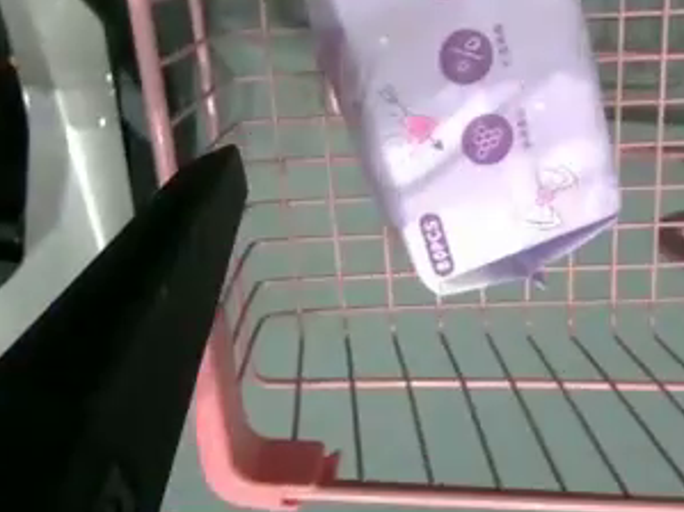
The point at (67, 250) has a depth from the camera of 0.81 metres.
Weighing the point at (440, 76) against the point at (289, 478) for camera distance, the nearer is the point at (440, 76).
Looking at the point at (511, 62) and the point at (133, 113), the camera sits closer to the point at (511, 62).
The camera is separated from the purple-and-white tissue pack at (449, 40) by 0.25 metres.
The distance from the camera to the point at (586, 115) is 0.27 metres.
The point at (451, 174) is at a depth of 0.27 metres.
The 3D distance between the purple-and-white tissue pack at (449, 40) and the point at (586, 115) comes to 0.06 metres.
